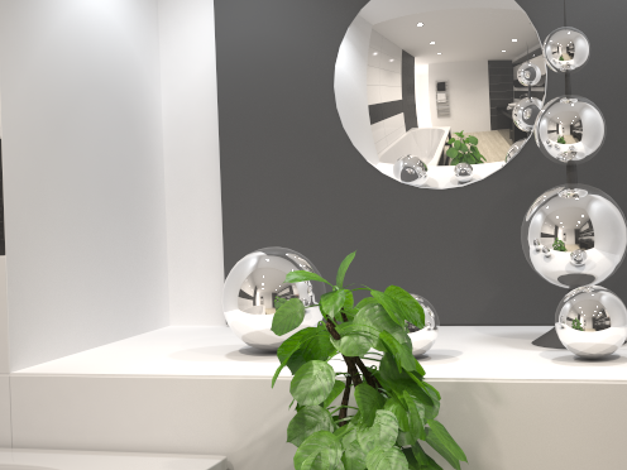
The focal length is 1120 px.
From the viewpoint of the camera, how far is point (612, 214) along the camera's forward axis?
266 cm

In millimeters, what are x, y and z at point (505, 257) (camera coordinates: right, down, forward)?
(535, 61, 3118)

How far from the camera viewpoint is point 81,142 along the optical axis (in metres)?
3.01

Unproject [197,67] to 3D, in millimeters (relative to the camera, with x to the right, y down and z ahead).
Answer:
(-353, -513, 3419)

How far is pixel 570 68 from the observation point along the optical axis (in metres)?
2.70

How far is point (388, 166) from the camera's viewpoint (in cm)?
320

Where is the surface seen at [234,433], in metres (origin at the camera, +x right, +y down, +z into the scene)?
(-0.17, 0.44, 2.52)

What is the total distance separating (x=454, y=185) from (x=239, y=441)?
1.04m

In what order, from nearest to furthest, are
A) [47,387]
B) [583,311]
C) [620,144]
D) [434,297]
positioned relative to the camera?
[583,311] → [47,387] → [620,144] → [434,297]

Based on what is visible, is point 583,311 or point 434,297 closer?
point 583,311

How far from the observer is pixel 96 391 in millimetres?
2621

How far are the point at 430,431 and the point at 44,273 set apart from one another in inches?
45.1

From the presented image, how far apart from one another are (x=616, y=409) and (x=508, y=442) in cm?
23

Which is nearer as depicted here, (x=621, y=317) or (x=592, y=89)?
(x=621, y=317)

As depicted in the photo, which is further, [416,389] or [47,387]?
[47,387]

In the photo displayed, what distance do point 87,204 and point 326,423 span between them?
1195 mm

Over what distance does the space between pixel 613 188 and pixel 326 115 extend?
0.85 m

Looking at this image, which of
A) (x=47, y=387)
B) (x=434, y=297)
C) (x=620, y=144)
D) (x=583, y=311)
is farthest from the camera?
(x=434, y=297)

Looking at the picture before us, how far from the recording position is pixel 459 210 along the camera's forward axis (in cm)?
315

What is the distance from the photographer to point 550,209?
267cm

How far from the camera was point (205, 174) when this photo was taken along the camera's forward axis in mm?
3428

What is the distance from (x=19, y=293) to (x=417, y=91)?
3.93 ft

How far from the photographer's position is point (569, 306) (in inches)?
96.7
